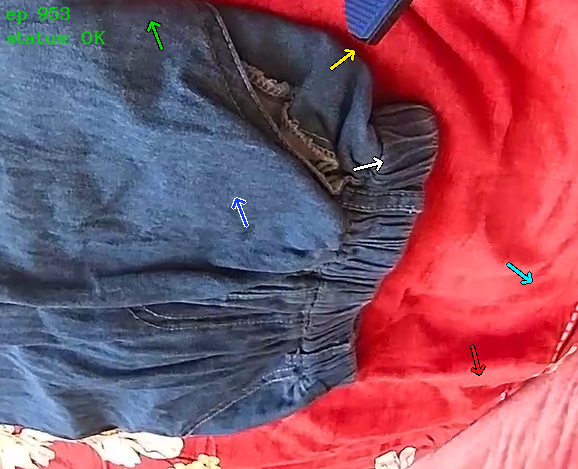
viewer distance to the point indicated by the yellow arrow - 18.2 cm
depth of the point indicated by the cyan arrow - 33.1 cm
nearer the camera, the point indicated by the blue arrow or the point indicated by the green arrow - the point indicated by the green arrow
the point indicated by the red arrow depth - 37.6 cm
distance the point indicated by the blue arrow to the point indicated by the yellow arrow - 7.2 cm
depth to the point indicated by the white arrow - 19.5 cm
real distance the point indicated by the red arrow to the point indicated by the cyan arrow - 8.8 cm
